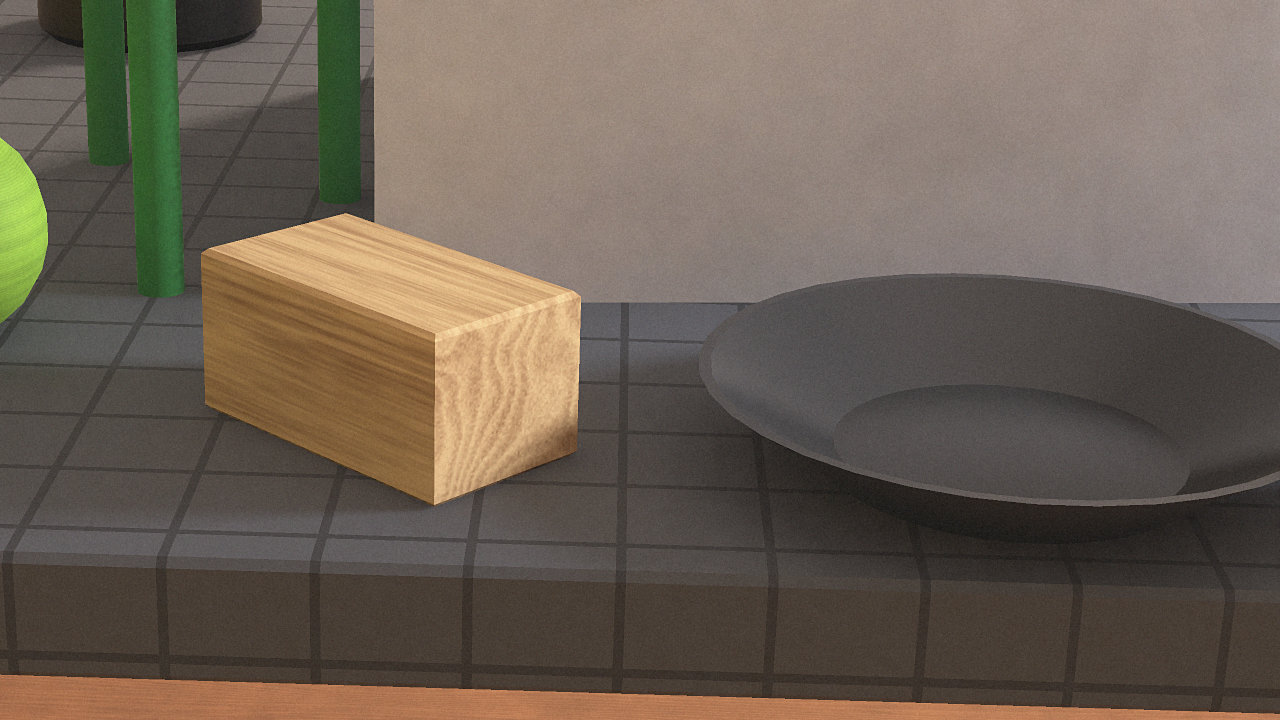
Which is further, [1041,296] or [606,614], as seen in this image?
[1041,296]

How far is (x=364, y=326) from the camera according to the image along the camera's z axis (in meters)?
0.55

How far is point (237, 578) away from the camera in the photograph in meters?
0.52

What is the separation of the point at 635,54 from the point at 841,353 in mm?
106

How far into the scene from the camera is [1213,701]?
53.3 centimetres

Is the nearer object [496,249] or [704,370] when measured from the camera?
[704,370]

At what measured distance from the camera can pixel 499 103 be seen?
66.4cm

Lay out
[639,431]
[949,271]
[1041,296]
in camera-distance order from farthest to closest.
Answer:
[949,271]
[1041,296]
[639,431]

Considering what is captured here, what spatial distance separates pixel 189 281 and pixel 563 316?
0.553ft

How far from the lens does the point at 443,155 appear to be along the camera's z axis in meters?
0.67

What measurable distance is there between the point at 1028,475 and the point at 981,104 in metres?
0.14

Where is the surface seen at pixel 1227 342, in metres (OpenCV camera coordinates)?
(0.149, -0.004, 0.614)

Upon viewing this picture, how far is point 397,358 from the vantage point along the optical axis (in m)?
0.55

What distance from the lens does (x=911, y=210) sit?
68.6cm

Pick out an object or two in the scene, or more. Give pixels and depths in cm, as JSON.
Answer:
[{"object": "block", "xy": [392, 355], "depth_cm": 54.7}]

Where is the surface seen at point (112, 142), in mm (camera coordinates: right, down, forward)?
(-173, -71, 795)

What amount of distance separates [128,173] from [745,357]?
0.28m

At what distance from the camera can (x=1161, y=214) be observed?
2.277ft
